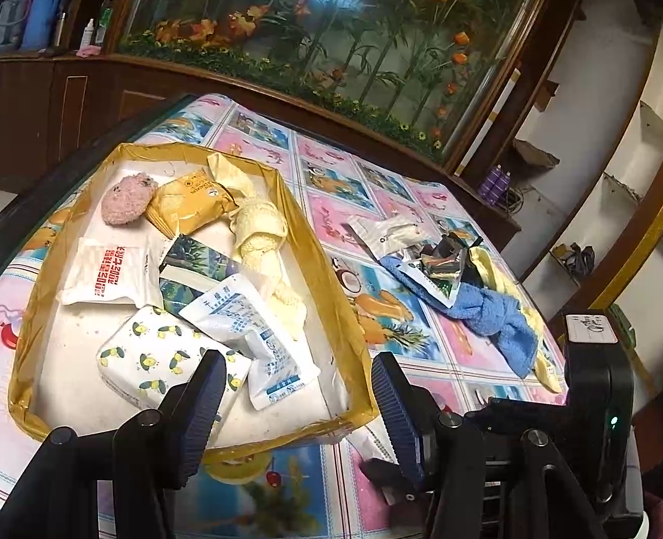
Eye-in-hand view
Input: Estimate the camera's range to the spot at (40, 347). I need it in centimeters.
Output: 11.3 centimeters
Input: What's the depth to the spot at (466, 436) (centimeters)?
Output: 7.0 centimeters
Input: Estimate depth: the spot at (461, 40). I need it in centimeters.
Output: 119.8 centimeters
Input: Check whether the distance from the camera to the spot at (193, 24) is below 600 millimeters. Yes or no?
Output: no
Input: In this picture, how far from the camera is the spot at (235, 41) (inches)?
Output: 41.8 inches
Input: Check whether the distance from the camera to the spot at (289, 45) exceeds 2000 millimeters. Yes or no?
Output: no
